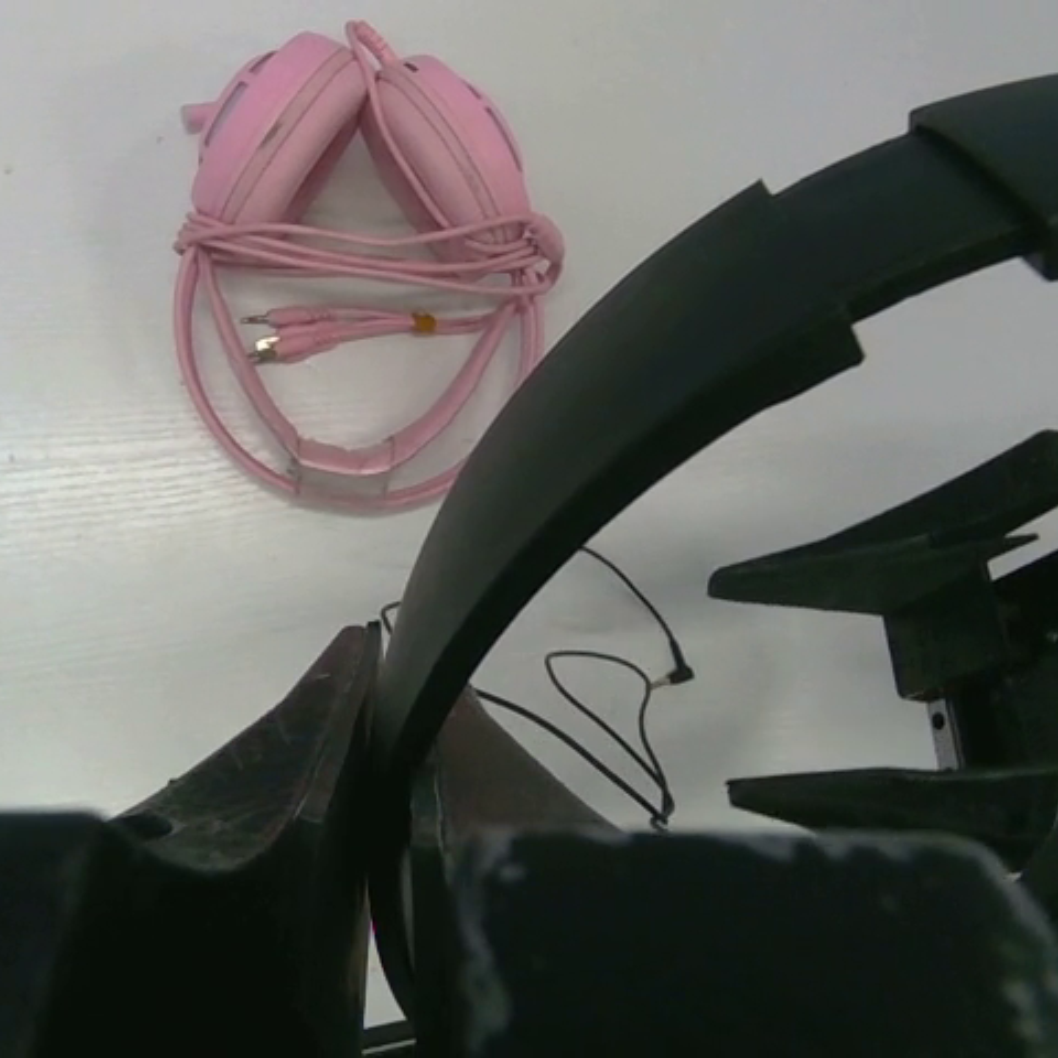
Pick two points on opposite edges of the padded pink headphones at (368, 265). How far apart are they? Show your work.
Real size: about 18.0 cm
Edge pixels: (181, 254), (557, 278)
Size in pixels = sqrt((557 - 181)^2 + (278 - 254)^2) = 377 px
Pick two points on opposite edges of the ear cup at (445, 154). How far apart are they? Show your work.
Real size: about 7.7 cm
Edge pixels: (404, 60), (475, 222)
Size in pixels = sqrt((475 - 404)^2 + (222 - 60)^2) = 177 px
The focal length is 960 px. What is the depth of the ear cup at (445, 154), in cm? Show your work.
Distance from the camera = focal length * real size / size in pixels = 960 * 7.7 / 177 = 41.8 cm
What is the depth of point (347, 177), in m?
0.498
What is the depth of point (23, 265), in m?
0.469
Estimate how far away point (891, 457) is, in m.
0.565
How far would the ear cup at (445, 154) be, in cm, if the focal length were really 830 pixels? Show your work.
Distance from the camera = focal length * real size / size in pixels = 830 * 7.7 / 177 = 36.1 cm
